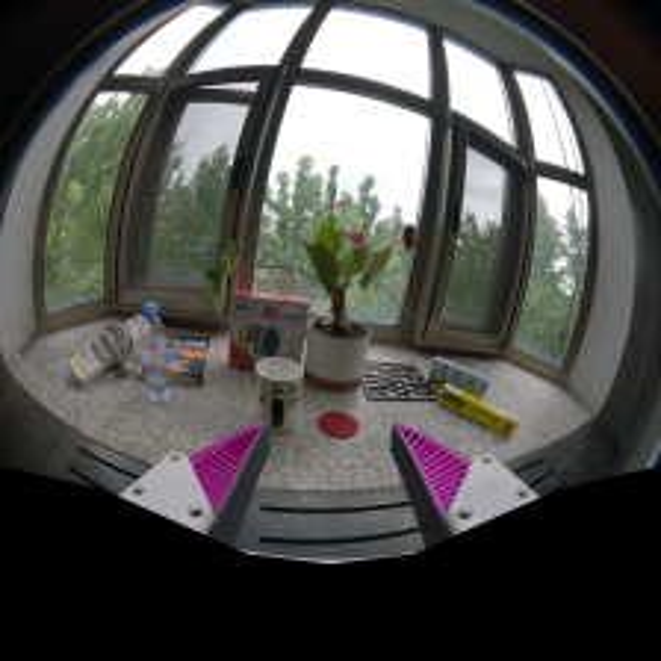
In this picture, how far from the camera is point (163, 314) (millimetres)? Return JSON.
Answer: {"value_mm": 852}
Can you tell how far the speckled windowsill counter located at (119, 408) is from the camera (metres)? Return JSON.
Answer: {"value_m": 0.392}
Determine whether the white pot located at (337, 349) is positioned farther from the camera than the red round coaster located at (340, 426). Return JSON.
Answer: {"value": true}
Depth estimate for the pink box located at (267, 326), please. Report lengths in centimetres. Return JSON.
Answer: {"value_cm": 66.5}
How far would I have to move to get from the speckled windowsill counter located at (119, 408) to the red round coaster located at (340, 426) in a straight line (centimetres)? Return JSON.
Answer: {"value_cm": 50.1}
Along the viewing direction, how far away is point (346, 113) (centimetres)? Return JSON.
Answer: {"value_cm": 78.2}
